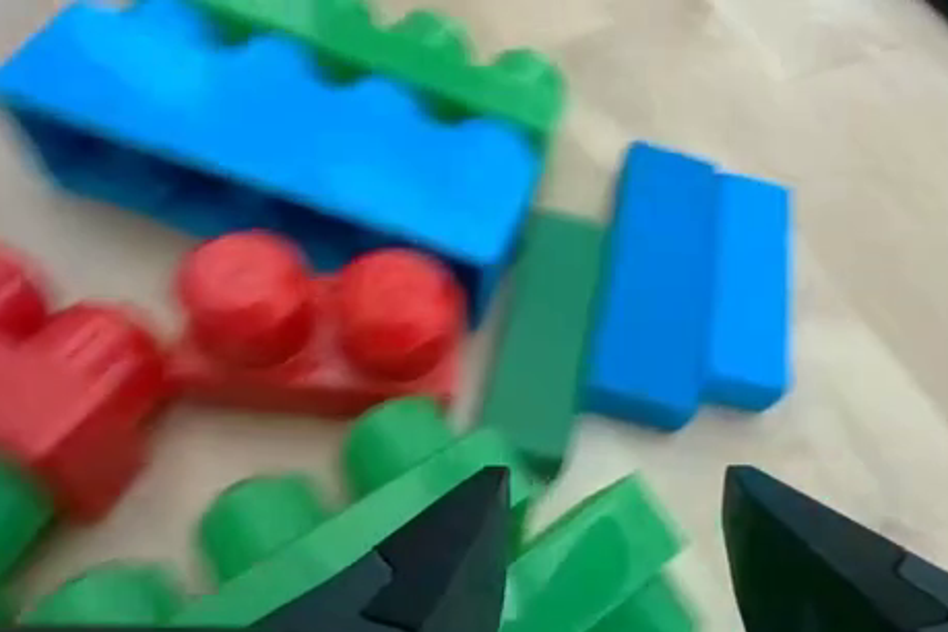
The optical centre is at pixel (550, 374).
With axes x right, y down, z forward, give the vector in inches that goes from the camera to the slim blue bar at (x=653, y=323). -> 1.0, -0.6, 7.1
